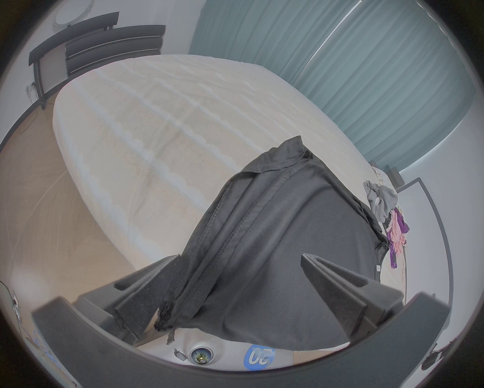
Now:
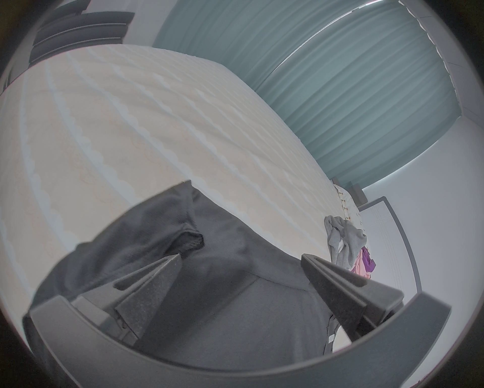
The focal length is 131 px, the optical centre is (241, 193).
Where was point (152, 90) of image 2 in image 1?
[251, 91]
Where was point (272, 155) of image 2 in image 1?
[322, 133]
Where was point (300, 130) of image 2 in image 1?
[337, 117]
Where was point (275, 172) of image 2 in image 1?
[327, 143]
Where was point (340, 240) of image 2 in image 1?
[377, 197]
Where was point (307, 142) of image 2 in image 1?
[344, 128]
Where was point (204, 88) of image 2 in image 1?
[270, 89]
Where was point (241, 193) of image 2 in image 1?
[314, 149]
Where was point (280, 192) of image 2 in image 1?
[332, 154]
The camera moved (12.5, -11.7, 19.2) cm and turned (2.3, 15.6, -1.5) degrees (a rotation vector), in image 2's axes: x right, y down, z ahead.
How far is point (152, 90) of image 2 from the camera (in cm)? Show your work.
Same point in image 1: (251, 91)
Lens distortion: too large to triangulate
Depth by eye ~ 19.5 cm
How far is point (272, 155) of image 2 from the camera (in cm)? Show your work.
Same point in image 1: (322, 133)
Lens distortion: too large to triangulate
Depth by eye ~ 40.3 cm
